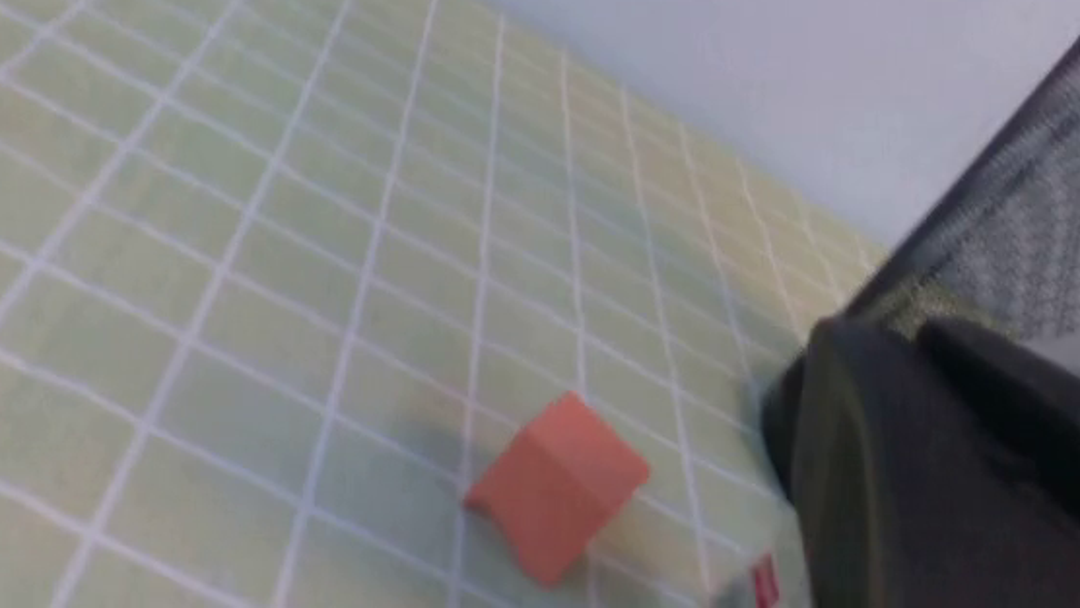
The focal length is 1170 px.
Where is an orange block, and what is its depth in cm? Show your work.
Pixel: (556, 484)
Endpoints: (507, 541), (609, 426)
Span in pixels = √((609 - 507)² + (541 - 426)²) = 154 px
True span ≈ 4.7 cm
Distance = focal length · true span / span in pixels = 1170 · 4.7 / 154 = 35.7 cm
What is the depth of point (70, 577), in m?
0.270
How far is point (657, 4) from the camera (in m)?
0.792
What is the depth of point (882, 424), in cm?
8.7
